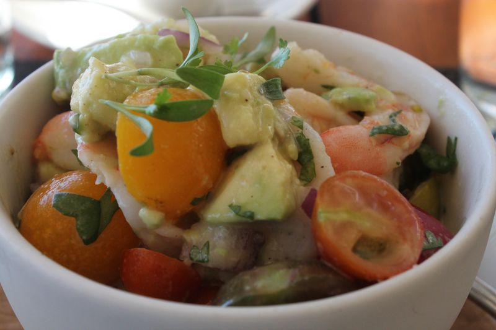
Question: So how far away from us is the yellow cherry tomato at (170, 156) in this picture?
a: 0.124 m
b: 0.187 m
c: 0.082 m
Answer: b

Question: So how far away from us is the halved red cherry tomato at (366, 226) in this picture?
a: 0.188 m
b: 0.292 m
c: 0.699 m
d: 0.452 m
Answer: a

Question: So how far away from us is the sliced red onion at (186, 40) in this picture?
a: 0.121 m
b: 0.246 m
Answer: b

